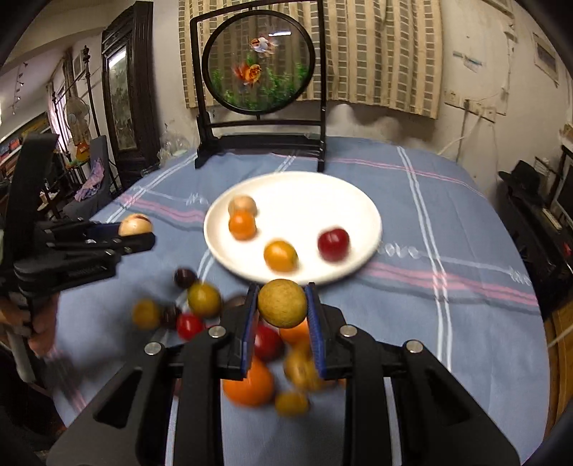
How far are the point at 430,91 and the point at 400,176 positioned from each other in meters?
0.667

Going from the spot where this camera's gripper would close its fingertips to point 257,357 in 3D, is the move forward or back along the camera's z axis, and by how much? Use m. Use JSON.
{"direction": "forward", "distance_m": 0.042}

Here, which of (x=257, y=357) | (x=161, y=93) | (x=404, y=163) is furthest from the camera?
(x=161, y=93)

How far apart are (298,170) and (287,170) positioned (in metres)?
0.027

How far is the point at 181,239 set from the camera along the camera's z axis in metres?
0.328

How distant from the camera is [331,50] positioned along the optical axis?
76.0 centimetres

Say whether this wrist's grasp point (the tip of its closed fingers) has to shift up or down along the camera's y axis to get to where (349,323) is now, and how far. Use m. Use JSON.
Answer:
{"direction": "down", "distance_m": 0.057}

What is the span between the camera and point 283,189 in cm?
40.0

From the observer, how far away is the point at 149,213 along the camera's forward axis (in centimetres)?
39.1

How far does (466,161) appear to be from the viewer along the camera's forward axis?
828 mm

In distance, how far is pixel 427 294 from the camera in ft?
0.722

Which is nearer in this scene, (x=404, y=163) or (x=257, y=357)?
(x=257, y=357)

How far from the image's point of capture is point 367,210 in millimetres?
319

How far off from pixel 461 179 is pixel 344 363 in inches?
23.59

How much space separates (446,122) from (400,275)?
3.504 feet

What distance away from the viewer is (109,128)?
1278mm

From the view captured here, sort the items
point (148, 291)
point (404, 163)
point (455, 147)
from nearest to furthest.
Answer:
point (148, 291) < point (404, 163) < point (455, 147)

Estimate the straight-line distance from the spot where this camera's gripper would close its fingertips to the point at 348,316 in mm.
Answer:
123

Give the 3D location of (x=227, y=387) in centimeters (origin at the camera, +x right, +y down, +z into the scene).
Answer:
(-4.6, 12.4, 14.3)

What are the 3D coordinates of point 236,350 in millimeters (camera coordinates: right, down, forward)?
(-16, 39, 66)

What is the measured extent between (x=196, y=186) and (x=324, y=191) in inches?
11.29

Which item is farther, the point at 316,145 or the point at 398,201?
the point at 316,145

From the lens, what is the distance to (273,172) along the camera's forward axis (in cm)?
49.7

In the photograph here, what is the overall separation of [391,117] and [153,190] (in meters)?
1.087

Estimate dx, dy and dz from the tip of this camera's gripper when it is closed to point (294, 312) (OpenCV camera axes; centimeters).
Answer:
(0.4, 0.0, -3.2)

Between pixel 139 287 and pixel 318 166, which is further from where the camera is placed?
pixel 318 166

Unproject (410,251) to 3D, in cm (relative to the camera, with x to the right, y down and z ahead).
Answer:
(17.8, 2.4, 27.4)
